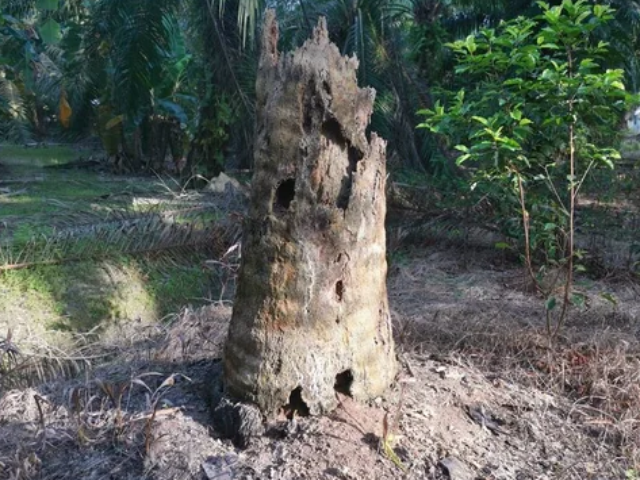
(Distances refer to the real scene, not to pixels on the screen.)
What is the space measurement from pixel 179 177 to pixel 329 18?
334 cm

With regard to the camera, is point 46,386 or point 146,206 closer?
point 46,386

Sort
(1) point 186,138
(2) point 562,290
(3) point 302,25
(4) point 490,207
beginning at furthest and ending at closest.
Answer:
(1) point 186,138, (3) point 302,25, (4) point 490,207, (2) point 562,290

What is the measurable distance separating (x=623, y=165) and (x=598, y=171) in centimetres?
436

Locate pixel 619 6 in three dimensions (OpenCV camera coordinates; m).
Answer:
(4.98, -3.90, 10.72)

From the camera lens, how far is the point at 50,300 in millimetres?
4946

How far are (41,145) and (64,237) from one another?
1458 cm

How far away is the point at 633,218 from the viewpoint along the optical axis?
19.6ft

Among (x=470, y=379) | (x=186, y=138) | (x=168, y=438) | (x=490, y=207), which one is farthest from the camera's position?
(x=186, y=138)

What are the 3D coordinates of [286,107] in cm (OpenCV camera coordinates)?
(-13, -50, 243)

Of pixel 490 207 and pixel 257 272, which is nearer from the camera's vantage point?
pixel 257 272

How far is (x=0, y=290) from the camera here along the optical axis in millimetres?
4701

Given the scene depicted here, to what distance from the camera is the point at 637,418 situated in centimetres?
262

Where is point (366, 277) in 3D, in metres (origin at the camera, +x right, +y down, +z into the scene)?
(0.18, 0.14, 2.47)

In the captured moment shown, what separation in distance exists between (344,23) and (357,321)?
8.07 meters

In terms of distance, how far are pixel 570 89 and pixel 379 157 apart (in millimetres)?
1152

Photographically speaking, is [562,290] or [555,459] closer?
[555,459]

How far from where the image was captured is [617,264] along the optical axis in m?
4.94

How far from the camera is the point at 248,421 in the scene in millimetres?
2329

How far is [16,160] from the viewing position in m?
13.1

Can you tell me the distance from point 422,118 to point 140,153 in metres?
5.83

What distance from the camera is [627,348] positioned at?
123 inches

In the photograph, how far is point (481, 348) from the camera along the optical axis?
331 centimetres
